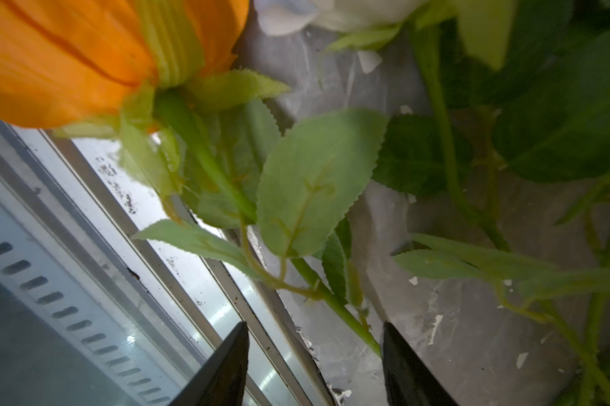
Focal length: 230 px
**Please check if the fingers are aligned to the green stem near (173,112) within 5 centimetres. Return a boolean.**
false

**How much space is there between your fingertips and the orange-yellow tulip near (65,58)? Measure in centimeters.**
11.1 centimetres

